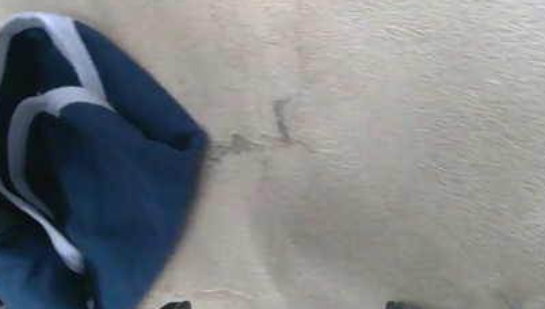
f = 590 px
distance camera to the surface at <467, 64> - 12.1 centimetres.
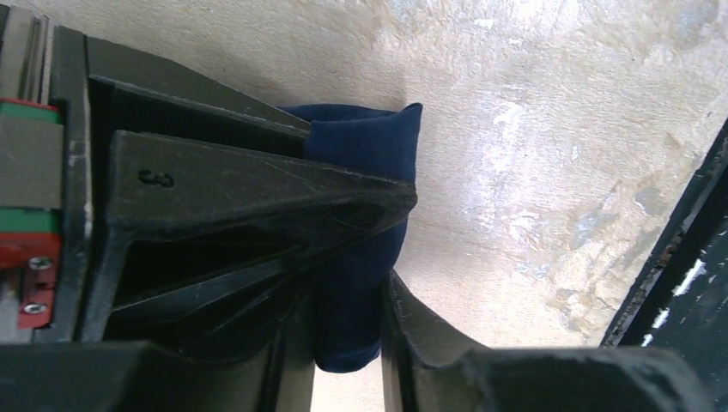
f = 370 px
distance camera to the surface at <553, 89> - 11.3 centimetres.
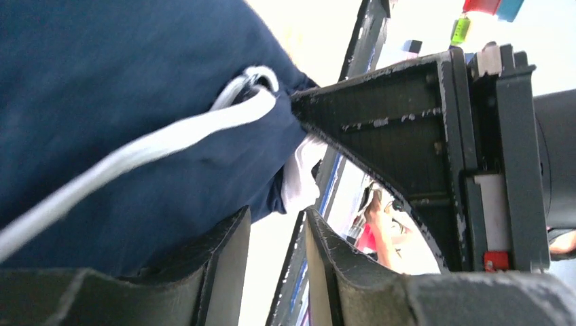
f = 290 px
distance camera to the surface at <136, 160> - 7.5 centimetres.
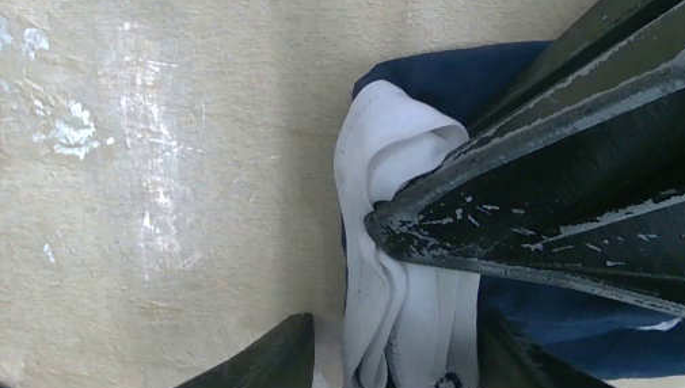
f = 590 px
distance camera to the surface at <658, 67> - 8.1 centimetres.
